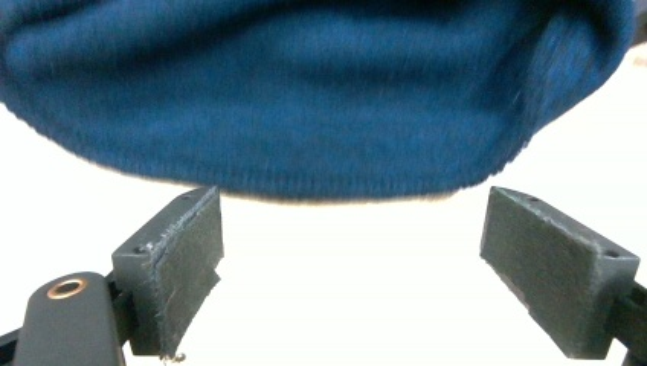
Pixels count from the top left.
Using depth, how far is the spot at pixel <304, 215> from the spot at pixel <60, 22>? That's roughly 14.1 cm.
How far into the scene is the spot at pixel <26, 162>, counting from the camera? Maybe 14.0 cm.
How far does the camera sit from the spot at pixel <83, 232>? Around 13.0 cm.
